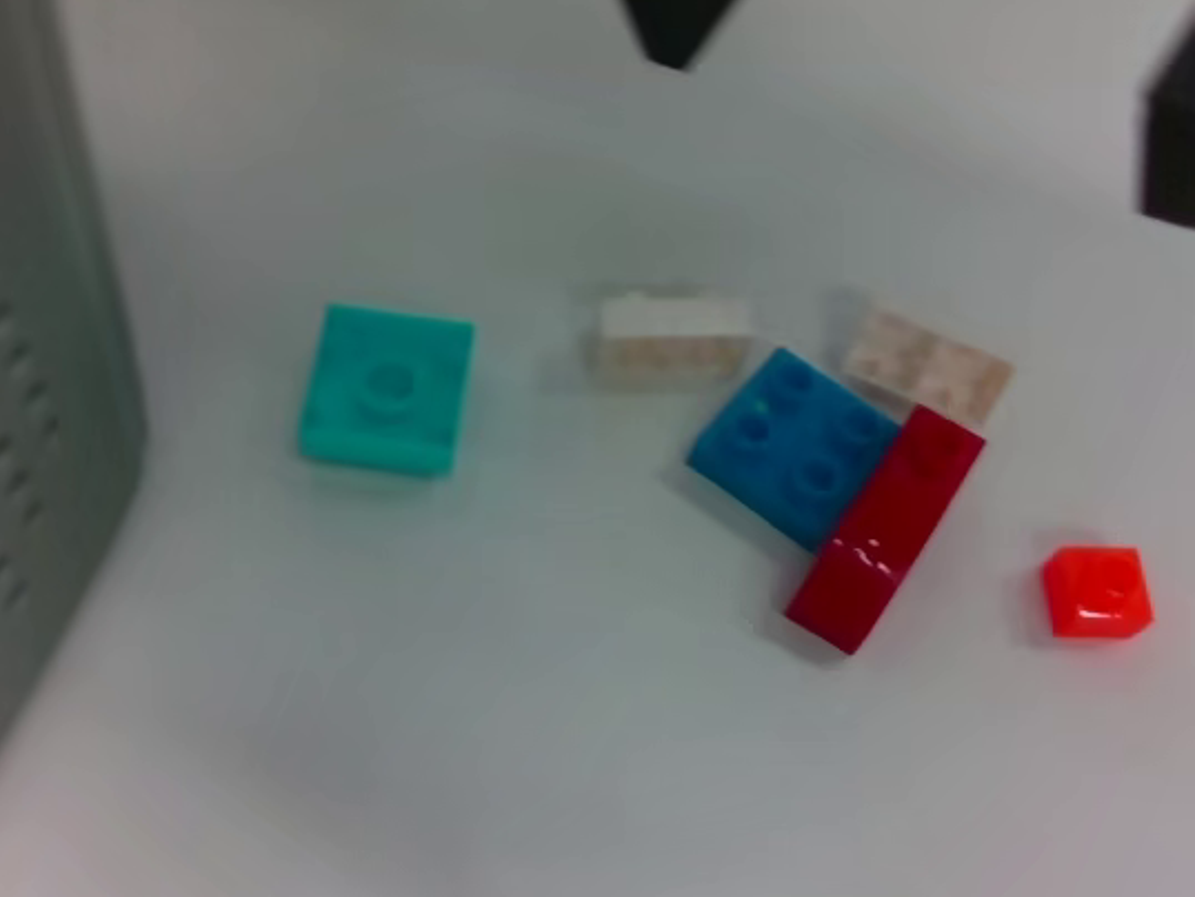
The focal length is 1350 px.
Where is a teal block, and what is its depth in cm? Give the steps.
Location: (383, 409)
Edge pixels: (374, 466), (396, 313)
Size in pixels = √((396 - 374)² + (466 - 313)²) = 155 px
Real size ≈ 3.3 cm
Depth = focal length · real size / size in pixels = 1350 · 3.3 / 155 = 28.7 cm
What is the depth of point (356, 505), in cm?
27.2
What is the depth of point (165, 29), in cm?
33.2
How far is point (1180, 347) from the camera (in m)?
0.30
